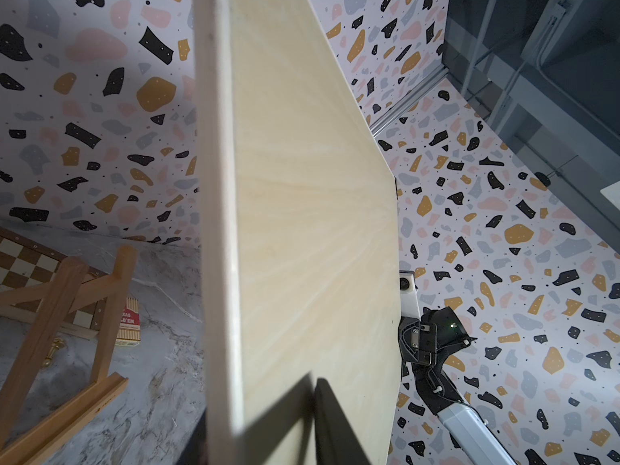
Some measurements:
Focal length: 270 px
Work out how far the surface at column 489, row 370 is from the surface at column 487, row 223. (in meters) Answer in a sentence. It comes to 0.372 metres.
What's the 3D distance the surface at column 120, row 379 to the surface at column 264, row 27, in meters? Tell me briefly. Around 0.487 metres.
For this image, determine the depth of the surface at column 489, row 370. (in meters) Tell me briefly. 0.782 metres or so.
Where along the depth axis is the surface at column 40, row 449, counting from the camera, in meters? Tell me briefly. Maybe 0.258 metres.
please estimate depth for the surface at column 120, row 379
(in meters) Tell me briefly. Depth: 0.374 metres.
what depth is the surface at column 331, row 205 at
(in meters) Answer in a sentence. The depth is 0.116 metres.
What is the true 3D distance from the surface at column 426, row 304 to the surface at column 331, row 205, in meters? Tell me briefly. Just about 0.824 metres.
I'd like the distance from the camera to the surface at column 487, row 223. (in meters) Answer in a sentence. I'd estimate 0.828 metres.
